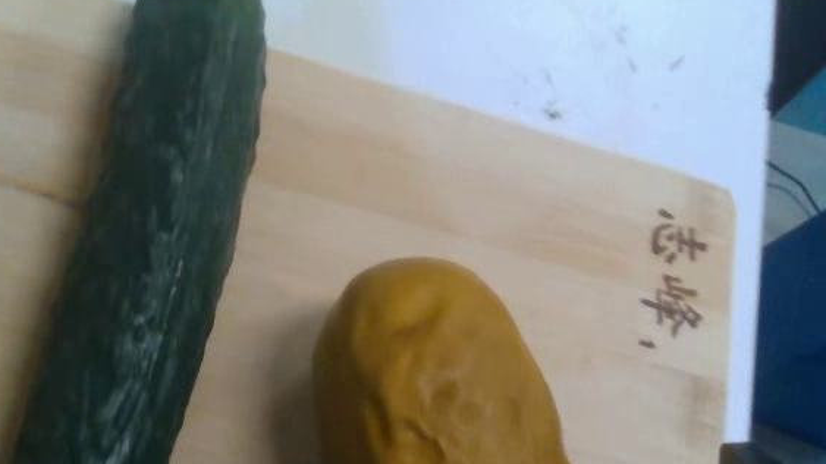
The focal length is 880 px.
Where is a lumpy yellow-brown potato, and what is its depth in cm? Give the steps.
Pixel: (452, 429)
Edge pixels: (322, 461), (559, 429)
Size in pixels = sqrt((559 - 322)^2 + (461 - 429)^2) = 239 px
True size ≈ 5.8 cm
Depth = focal length * true size / size in pixels = 880 * 5.8 / 239 = 21.4 cm
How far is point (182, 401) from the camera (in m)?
0.21
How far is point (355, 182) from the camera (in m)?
0.27
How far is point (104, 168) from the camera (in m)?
0.23
